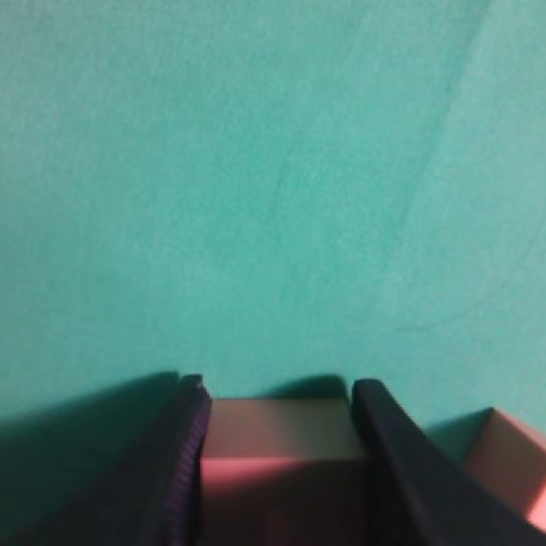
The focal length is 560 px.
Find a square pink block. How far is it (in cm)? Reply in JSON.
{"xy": [282, 461], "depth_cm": 9.7}
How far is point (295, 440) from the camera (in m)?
0.10
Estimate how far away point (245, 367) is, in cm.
12.9
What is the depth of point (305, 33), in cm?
12.3
